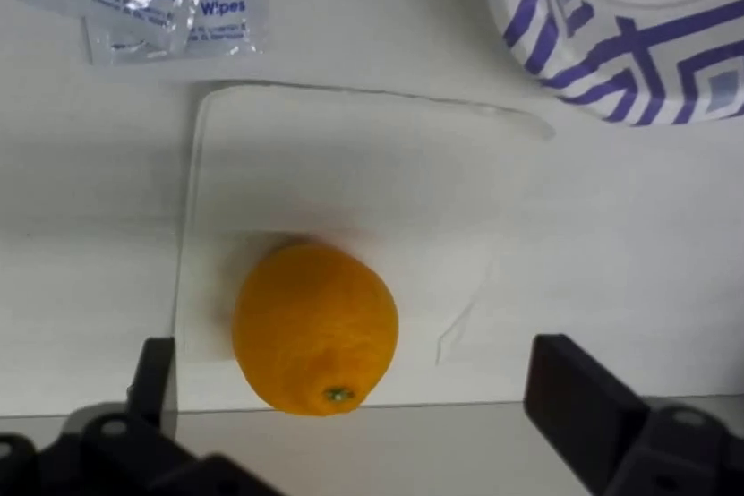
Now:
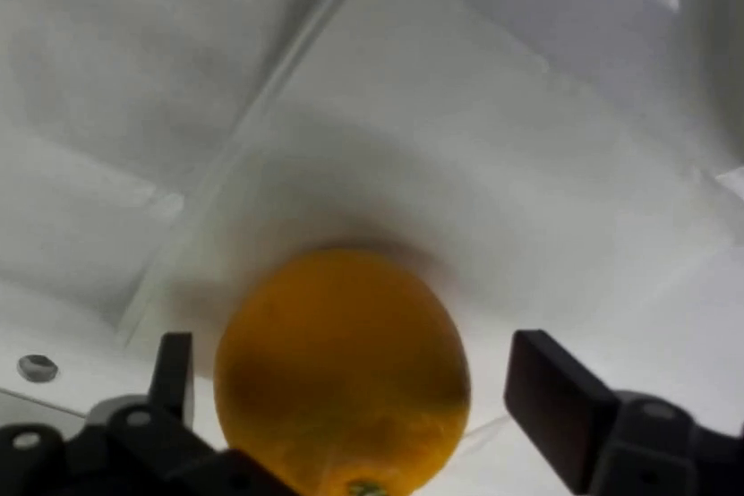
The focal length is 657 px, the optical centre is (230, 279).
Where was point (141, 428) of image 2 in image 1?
on the gripper
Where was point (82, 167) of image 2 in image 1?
[111, 247]
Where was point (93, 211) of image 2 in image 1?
[129, 270]
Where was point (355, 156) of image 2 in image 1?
[267, 175]
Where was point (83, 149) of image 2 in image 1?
[107, 237]
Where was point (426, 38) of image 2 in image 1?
[271, 95]
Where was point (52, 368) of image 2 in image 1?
hidden
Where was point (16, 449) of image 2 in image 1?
on the gripper
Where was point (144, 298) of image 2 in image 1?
[185, 309]
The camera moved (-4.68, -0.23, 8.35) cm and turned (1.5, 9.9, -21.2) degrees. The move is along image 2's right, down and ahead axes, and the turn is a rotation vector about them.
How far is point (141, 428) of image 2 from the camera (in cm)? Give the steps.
In image 1: it moves with the camera, so can't triangulate
Estimated depth ~ 11.5 cm
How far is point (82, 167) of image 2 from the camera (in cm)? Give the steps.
In image 1: (111, 247)
Lens distortion: small
With the camera's turn undone = (111, 247) rotated by (-1.5, -9.9, 21.2) degrees = (9, 199)
Shift in x = 9 - 82 = -73 px
Pixels from centre = 9 - 230 = -221 px
Depth = (focal length * move right - pixels from centre * move ahead) / shift = (657 * (-4.68) - (-221) * 8.35) / (-73) = (-3074.76 - (-1845.35)) / (-73) = -1229.41 / (-73) = 16.8 cm
